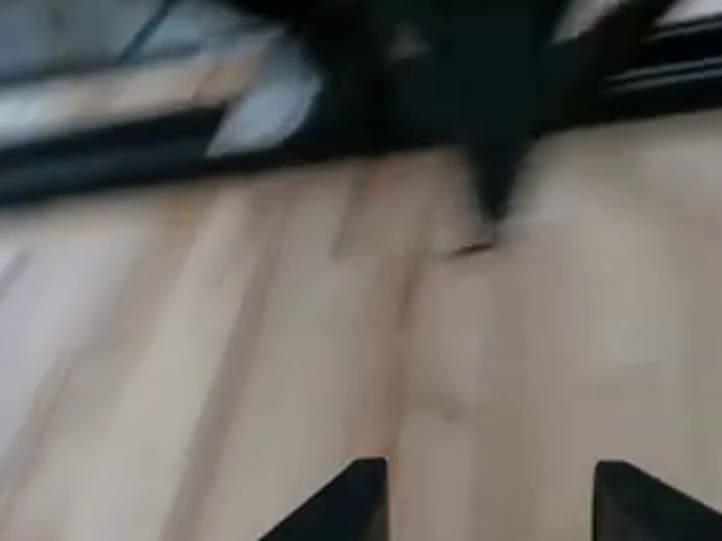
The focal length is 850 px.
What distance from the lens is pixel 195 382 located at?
0.42 metres

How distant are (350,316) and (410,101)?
15.5 centimetres

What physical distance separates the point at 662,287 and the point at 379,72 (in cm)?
21.9

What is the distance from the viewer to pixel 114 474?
0.39 metres

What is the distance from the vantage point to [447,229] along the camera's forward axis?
45.5 cm

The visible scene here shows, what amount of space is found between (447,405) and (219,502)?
105 mm

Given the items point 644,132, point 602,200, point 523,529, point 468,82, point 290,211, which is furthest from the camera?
point 290,211

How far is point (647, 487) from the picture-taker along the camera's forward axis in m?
0.09

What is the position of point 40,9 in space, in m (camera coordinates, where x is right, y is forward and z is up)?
(-1.309, 3.688, 1.064)

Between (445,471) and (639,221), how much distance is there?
169mm

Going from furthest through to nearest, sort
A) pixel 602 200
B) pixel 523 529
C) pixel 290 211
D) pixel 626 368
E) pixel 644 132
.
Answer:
1. pixel 290 211
2. pixel 644 132
3. pixel 602 200
4. pixel 626 368
5. pixel 523 529

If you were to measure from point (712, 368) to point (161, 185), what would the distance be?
371 mm

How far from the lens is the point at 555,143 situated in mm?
488

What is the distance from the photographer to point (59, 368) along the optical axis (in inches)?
17.91

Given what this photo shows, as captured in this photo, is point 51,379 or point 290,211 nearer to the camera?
point 51,379

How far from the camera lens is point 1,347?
1.587 feet

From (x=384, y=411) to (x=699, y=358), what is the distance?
0.442ft

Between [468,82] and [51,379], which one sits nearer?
[468,82]

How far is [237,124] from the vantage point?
558 millimetres

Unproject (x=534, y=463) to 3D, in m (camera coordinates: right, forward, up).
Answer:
(0.068, 0.325, -0.076)

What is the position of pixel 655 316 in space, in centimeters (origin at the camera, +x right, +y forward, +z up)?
(12.9, 36.6, -2.0)

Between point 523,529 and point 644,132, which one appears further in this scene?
point 644,132

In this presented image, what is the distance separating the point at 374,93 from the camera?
1.683ft
